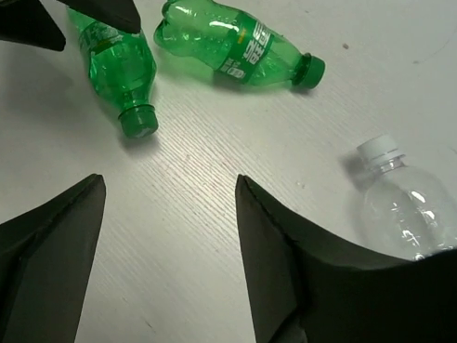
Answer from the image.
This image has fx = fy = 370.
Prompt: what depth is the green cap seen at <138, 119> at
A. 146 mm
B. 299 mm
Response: B

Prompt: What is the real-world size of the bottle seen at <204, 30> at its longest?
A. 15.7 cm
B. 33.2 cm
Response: A

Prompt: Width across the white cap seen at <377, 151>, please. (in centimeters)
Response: 2.0 cm

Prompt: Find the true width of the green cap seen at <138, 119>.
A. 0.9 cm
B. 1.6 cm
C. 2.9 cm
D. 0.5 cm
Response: C

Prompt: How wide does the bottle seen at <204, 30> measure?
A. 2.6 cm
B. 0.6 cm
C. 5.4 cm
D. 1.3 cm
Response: C

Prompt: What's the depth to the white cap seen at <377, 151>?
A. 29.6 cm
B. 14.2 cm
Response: A

